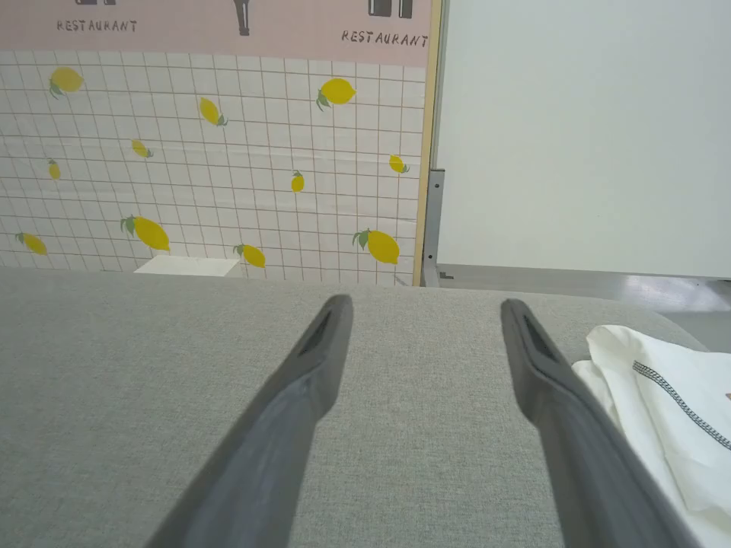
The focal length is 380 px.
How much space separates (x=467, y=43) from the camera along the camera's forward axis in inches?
33.99

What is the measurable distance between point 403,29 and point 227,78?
0.383m

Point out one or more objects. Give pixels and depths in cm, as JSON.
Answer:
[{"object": "white panel", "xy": [649, 137], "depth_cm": 90.0}]

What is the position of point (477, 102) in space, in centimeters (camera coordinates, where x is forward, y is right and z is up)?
(92.0, 28.6, 44.0)

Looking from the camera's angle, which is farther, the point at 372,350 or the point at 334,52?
the point at 334,52

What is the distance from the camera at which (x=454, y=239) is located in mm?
1101

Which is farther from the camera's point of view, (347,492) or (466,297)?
(466,297)

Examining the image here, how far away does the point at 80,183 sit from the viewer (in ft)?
3.184

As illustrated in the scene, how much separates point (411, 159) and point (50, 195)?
0.901 meters

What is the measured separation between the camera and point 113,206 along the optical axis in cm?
98.9

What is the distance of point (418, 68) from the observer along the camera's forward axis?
0.755m

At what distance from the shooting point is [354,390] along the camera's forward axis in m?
0.287

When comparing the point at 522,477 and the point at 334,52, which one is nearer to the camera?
the point at 522,477

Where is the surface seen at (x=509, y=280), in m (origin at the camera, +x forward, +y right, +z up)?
(1.178, 0.473, -0.022)

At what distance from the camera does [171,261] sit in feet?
3.335

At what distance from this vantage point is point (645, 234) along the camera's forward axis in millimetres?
1023

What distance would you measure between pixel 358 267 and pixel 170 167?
1.639 ft

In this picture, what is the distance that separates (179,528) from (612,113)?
3.817ft
